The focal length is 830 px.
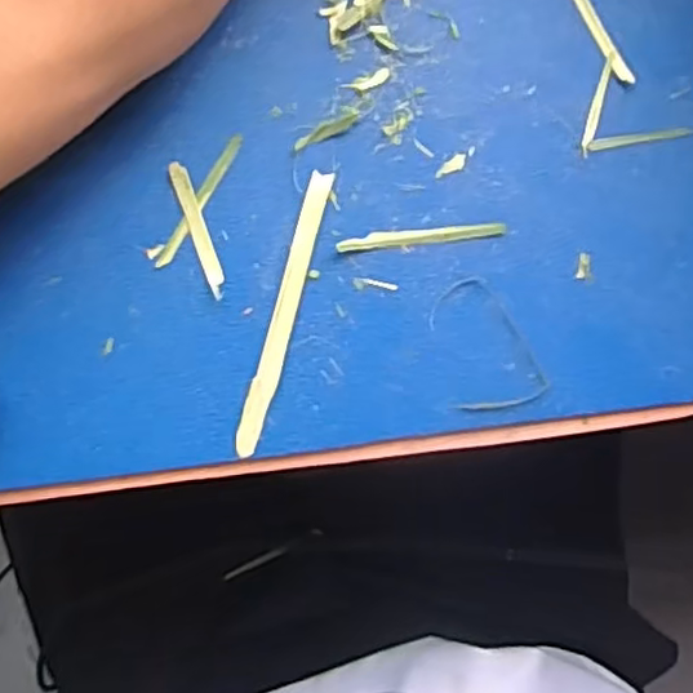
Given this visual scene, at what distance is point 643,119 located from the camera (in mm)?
315

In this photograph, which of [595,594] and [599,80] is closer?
[599,80]

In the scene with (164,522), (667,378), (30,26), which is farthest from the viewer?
(164,522)

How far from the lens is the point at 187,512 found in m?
0.581

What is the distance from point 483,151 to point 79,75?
147mm

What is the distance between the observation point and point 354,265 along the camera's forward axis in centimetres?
30.0

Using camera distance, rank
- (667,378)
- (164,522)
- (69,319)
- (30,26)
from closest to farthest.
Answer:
(30,26) < (69,319) < (667,378) < (164,522)

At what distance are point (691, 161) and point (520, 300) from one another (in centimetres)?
8.4

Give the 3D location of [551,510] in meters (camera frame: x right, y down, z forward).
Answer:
(0.152, 0.122, 0.639)

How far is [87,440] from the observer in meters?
0.289

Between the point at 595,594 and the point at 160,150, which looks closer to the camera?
the point at 160,150

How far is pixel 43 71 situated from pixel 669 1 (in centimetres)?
23.0

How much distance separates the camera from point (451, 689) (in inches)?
19.41

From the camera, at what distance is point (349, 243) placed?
0.297 metres

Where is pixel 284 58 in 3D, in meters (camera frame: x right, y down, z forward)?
(-0.022, -0.104, 0.296)

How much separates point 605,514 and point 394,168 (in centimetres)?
42.2

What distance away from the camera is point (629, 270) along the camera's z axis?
0.317 meters

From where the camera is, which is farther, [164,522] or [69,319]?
[164,522]

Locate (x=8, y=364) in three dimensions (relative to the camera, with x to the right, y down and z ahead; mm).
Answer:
(-117, 6, 282)

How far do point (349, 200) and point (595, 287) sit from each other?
0.318 feet

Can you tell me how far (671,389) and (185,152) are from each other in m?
0.199

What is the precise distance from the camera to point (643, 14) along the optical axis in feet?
1.034

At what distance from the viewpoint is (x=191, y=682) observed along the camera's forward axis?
0.567 meters
